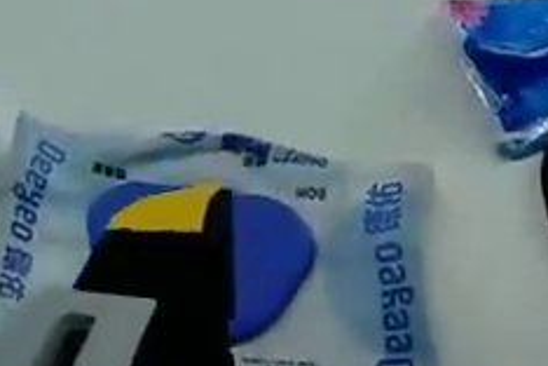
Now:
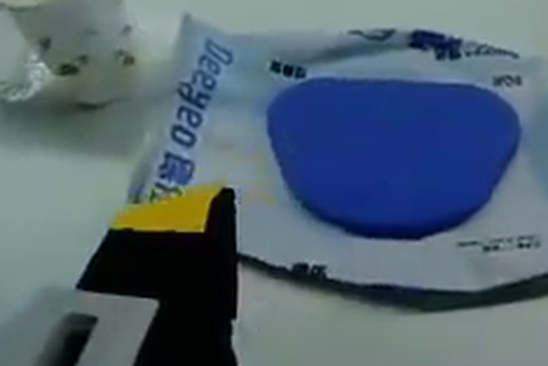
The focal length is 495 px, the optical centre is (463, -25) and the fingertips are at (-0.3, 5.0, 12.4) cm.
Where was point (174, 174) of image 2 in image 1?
[16, 266]
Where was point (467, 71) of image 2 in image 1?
[271, 180]
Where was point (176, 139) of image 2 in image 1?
[16, 234]
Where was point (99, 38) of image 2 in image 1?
out of view
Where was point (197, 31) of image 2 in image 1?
[31, 132]
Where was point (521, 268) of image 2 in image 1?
out of view
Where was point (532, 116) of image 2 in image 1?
[330, 234]
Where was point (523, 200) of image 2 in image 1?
[311, 324]
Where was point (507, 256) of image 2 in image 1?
out of view
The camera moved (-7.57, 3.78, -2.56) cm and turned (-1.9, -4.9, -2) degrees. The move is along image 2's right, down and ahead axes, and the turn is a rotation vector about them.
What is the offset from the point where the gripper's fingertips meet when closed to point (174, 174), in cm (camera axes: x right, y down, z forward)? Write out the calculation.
In image 1: (16, 266)
Lens distortion: too large to triangulate
Estimated depth: about 16.9 cm
Right of the camera: about -12.1 cm
Down from the camera: about 8.3 cm
Offset = (right, down, depth) - fingertips = (-12.1, 8.3, 16.9) - (-0.3, 5.0, 12.4) = (-11.8, 3.3, 4.5) cm
Between the fingers? no
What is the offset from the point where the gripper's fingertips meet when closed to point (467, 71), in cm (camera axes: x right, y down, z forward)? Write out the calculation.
In image 1: (271, 180)
Lens distortion: too large to triangulate
Estimated depth: about 23.6 cm
Right of the camera = (x - centre x) * depth / focal length = (467 - 463) * 23.6 / 495 = 0.2 cm
Down from the camera = (y - centre y) * depth / focal length = (71 - (-25)) * 23.6 / 495 = 4.6 cm
Offset = (right, down, depth) - fingertips = (0.2, 4.6, 23.6) - (-0.3, 5.0, 12.4) = (0.5, -0.4, 11.2) cm
Between the fingers? no
